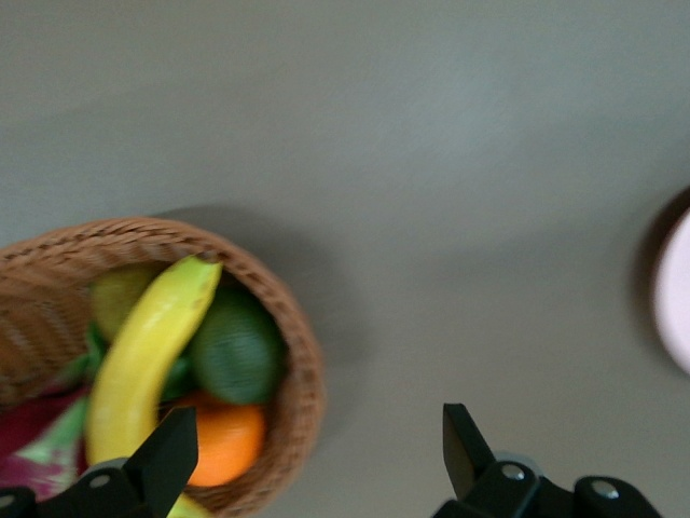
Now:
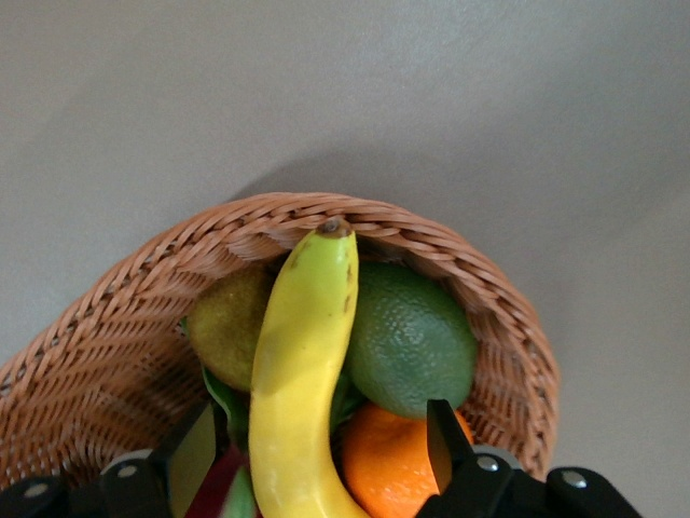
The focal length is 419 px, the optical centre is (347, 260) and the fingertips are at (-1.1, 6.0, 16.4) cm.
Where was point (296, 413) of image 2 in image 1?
[136, 363]
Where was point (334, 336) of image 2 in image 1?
[180, 321]
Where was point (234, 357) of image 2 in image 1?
[115, 318]
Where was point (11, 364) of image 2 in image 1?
out of view
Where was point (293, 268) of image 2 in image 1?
[172, 271]
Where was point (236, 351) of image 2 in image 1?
[118, 314]
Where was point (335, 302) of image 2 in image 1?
[188, 300]
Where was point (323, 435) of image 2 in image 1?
[153, 385]
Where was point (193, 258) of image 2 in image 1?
[114, 243]
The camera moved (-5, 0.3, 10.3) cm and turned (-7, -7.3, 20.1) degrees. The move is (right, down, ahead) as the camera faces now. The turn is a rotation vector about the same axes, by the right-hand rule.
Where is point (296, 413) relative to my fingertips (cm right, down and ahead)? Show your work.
In image 1: (136, 363)
Lens distortion: small
With the camera's turn undone = (136, 363) rotated by (7, 7.3, -20.1) degrees = (239, 359)
Shift in x = 239 - 296 = -57 px
Pixels from centre = 239 - 347 = -108 px
Depth = (focal length * move right - pixels from centre * move ahead) / shift = (419 * (-5) - (-108) * 10.3) / (-57) = (-2095 - (-1112.4)) / (-57) = -982.6 / (-57) = 17.2 cm
Right of the camera = (x - centre x) * depth / focal length = (296 - 347) * 17.2 / 419 = -2.1 cm
Down from the camera = (y - centre y) * depth / focal length = (413 - 260) * 17.2 / 419 = 6.3 cm
From the fingertips = (right, down, depth) - fingertips = (-2.1, 6.3, 17.2) - (-1.1, 6.0, 16.4) = (-1.0, 0.3, 0.8) cm
Would closing now pinch that exact spot? maybe
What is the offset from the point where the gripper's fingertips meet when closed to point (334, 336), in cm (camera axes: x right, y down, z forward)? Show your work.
In image 1: (180, 321)
Lens distortion: small
With the camera's turn undone = (180, 321) rotated by (7, 7.3, -20.1) degrees = (261, 311)
Shift in x = 261 - 334 = -73 px
Pixels from centre = 261 - 347 = -86 px
Depth = (focal length * move right - pixels from centre * move ahead) / shift = (419 * (-5) - (-86) * 10.3) / (-73) = (-2095 - (-885.8)) / (-73) = -1209.2 / (-73) = 16.6 cm
Right of the camera = (x - centre x) * depth / focal length = (334 - 347) * 16.6 / 419 = -0.5 cm
Down from the camera = (y - centre y) * depth / focal length = (336 - 260) * 16.6 / 419 = 3.0 cm
From the fingertips = (right, down, depth) - fingertips = (-0.5, 3.0, 16.6) - (-1.1, 6.0, 16.4) = (0.6, -3.0, 0.2) cm
Would closing now pinch that exact spot? no
